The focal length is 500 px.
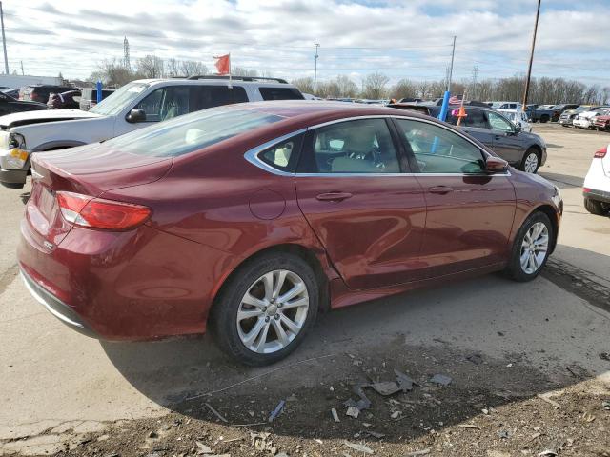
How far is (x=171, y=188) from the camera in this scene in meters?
2.80

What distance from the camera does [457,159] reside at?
14.1ft

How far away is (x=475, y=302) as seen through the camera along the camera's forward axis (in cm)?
454

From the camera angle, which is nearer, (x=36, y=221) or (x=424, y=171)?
(x=36, y=221)

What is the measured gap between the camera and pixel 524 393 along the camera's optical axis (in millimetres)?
3123

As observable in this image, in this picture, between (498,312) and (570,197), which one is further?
(570,197)

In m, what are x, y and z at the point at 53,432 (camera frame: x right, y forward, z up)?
(-1.32, 2.63, -1.08)

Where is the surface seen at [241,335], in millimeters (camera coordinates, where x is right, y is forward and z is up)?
(-399, 3146, -675)

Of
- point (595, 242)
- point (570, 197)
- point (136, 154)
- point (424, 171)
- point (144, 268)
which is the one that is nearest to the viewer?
point (144, 268)

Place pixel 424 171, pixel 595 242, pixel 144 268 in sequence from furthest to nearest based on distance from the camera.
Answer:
pixel 595 242 > pixel 424 171 > pixel 144 268

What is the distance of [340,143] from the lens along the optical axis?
3568mm

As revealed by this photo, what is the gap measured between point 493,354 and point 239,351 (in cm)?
183

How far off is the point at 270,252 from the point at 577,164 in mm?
16528

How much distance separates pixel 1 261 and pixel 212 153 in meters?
3.32

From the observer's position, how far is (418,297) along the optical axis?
15.1 feet

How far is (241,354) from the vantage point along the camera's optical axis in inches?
124

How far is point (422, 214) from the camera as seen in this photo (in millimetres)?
3828

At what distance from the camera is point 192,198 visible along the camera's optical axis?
2.81m

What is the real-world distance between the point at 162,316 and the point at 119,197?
71 cm

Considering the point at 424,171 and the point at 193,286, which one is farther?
the point at 424,171

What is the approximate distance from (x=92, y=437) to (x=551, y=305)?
3902 mm

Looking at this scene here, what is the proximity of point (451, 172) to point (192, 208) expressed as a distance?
231cm

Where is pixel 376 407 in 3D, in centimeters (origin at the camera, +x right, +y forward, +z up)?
(42, 292, -105)
